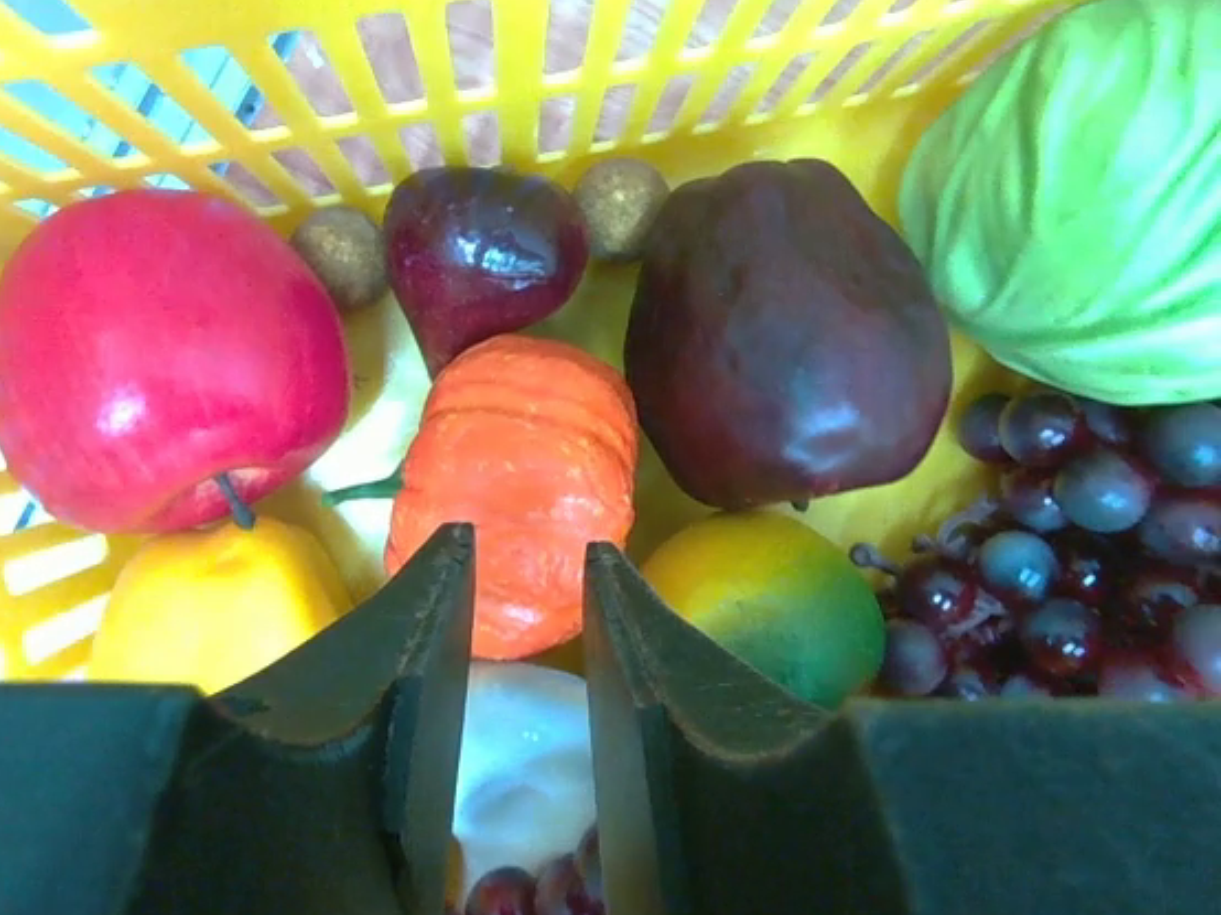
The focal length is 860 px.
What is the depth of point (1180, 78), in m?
0.164
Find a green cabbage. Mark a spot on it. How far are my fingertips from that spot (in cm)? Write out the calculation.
Where the fingertips would meet: at (524, 551), depth ≈ 14.9 cm
Green cabbage: at (1061, 195), depth ≈ 17.7 cm
Forward = object depth - fingertip depth = 17.7 - 14.9 = 2.8 cm
Right of the fingertips ≈ 11.1 cm
Down from the fingertips ≈ -7.0 cm
Total distance = √(forward² + right² + down²) = √(2.8² + 11.1² + (-7.0)²) = 13.4 cm
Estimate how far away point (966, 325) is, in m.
0.217
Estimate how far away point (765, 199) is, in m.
0.189
